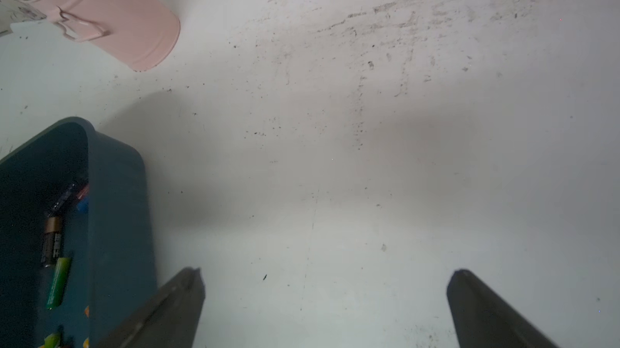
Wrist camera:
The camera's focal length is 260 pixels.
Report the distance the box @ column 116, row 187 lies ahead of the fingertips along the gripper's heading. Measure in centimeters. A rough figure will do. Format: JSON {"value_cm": 12}
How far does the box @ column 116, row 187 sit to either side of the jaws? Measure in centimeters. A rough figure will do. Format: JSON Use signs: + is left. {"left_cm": 18}
